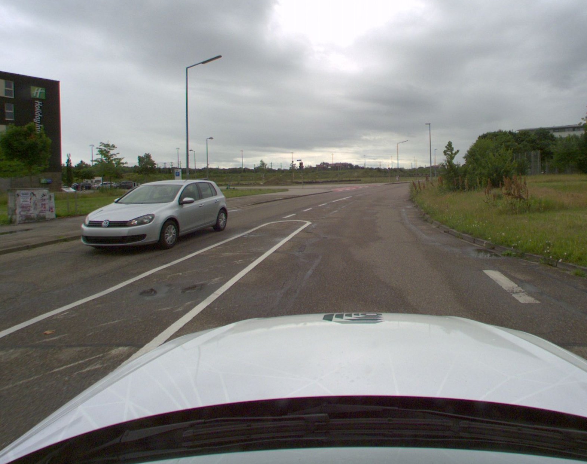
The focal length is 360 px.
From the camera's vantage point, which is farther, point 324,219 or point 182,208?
point 324,219

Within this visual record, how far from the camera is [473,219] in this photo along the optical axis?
9.66 metres

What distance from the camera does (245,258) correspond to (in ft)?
22.5

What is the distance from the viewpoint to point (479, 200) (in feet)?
44.6

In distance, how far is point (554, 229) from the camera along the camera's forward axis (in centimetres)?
748

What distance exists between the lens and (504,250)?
6.51 m

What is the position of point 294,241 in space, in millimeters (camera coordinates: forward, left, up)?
(8367, -78, -190)

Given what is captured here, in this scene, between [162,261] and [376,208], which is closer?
[162,261]

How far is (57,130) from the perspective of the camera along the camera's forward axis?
57.2 meters

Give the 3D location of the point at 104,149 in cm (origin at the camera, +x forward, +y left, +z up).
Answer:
(4180, 1991, 905)

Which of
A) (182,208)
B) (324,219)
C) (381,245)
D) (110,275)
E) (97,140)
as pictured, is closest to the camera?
(110,275)

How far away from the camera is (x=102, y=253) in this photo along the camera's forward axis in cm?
795

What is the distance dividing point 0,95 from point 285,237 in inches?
2381

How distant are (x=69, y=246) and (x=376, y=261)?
6693 mm

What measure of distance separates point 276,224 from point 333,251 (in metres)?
4.28

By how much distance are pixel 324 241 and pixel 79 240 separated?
6.00 meters

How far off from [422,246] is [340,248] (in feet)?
5.66

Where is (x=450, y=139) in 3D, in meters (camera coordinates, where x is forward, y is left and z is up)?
(41.77, -19.71, 11.25)

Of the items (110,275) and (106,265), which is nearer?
(110,275)

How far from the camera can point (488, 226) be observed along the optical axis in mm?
8479

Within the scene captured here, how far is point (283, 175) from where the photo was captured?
210 ft

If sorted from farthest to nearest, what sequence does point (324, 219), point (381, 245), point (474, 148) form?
point (474, 148) > point (324, 219) > point (381, 245)

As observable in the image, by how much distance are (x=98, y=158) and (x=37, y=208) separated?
31.3 metres
